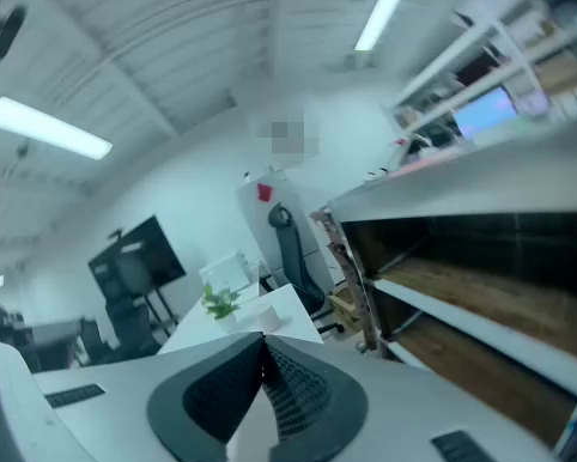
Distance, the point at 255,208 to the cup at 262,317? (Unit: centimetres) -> That's roughly 113.0 cm.
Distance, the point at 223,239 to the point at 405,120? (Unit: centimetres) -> That's roughly 316.0 cm.
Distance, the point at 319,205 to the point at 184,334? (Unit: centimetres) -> That's roughly 176.2 cm.
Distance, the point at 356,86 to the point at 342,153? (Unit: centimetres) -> That's roughly 126.0 cm.
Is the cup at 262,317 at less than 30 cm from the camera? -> nope
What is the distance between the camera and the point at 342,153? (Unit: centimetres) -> That's 207.5 cm.
